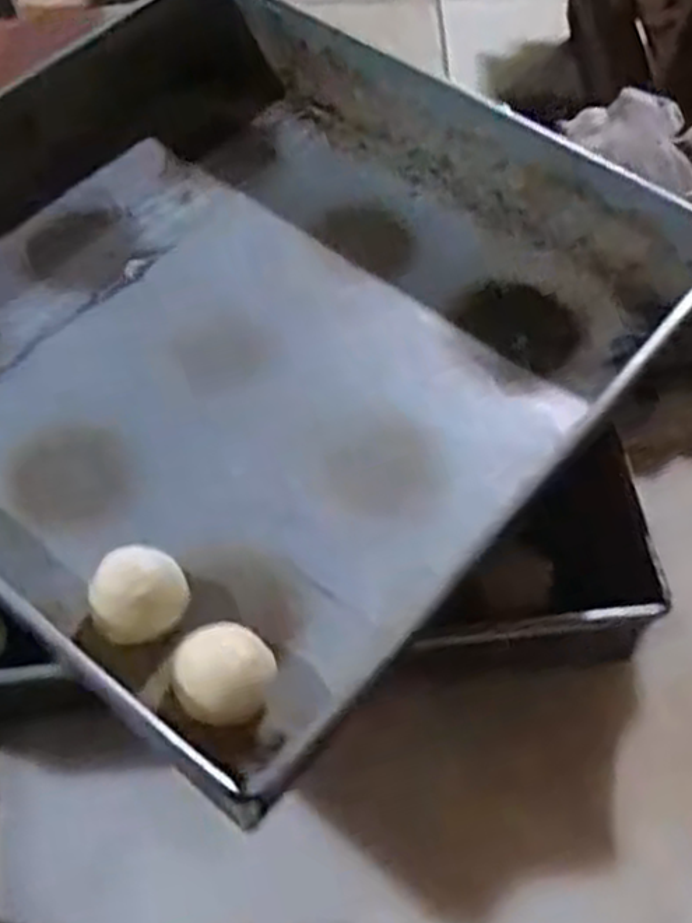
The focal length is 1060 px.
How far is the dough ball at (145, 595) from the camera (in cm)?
53.7
